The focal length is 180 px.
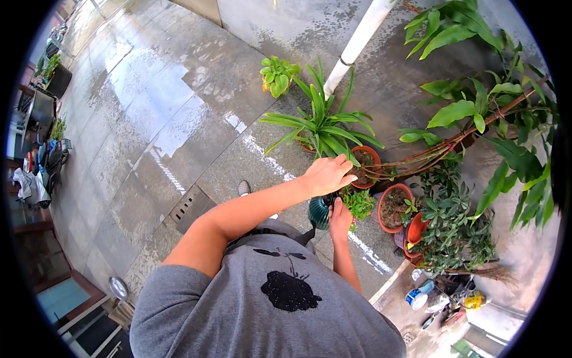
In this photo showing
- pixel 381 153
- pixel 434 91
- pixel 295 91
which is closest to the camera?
pixel 434 91

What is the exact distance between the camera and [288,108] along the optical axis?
4.790 feet

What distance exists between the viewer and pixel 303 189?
1.297 feet

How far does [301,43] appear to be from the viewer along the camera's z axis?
40.53 inches

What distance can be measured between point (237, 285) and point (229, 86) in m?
1.574

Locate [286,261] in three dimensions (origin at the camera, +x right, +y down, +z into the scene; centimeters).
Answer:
(0.0, 15.8, 28.8)

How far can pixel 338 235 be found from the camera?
453mm

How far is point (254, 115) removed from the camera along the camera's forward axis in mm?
1438

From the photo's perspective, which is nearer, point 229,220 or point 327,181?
point 229,220

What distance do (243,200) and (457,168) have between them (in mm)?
1085

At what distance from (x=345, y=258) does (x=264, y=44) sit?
1.621 m

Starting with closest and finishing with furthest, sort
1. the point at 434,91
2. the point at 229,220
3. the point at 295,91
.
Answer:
the point at 229,220 → the point at 434,91 → the point at 295,91

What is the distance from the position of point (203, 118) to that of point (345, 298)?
155.5cm

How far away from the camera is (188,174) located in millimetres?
1357

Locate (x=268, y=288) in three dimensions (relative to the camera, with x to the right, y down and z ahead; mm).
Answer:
(-26, 167, 217)

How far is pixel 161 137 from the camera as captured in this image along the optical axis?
54.25 inches

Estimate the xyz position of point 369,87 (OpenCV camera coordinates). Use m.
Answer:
(0.490, -0.481, 0.920)

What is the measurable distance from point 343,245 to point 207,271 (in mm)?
354

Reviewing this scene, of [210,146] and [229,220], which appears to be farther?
[210,146]

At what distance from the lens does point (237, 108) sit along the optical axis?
1412 millimetres

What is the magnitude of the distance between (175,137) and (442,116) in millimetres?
1776

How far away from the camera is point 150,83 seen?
4.502 ft
